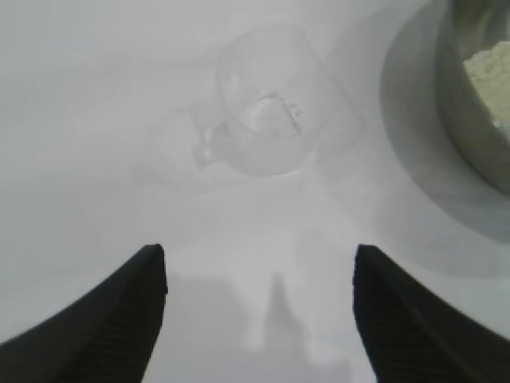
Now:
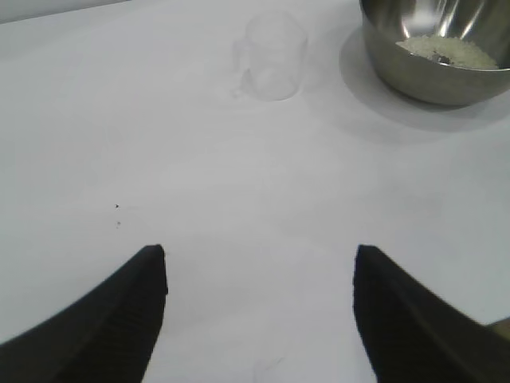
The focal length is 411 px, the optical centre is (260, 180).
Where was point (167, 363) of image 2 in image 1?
out of view
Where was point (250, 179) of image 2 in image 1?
[226, 355]
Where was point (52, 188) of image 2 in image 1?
out of view
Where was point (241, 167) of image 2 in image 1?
[211, 328]
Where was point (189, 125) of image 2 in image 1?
[122, 238]
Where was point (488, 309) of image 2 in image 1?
out of view
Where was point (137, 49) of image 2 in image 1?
[31, 65]
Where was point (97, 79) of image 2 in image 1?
out of view
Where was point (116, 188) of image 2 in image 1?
out of view
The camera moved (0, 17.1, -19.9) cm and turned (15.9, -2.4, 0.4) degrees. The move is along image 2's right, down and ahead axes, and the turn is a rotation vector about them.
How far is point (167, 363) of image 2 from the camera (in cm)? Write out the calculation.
Match in image 1: out of view, so can't triangulate
Estimated depth ≈ 31.8 cm
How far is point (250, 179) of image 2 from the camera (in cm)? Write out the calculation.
Match in image 1: (226, 355)
Lens distortion: small
Corrected for the turn = (226, 355) rotated by (-15.9, 2.4, -0.4) degrees = (241, 512)
Parallax in y = 512 − 179 = 333 px
Pixels from centre = 512 − 180 = 332 px
Depth = (focal length × move down − pixels from centre × move ahead) / parallax = (411 × 17.1 − 332 × (-19.9)) / 333 = (7028.1 − (-6606.8)) / 333 = 13634.9 / 333 = 40.9 cm
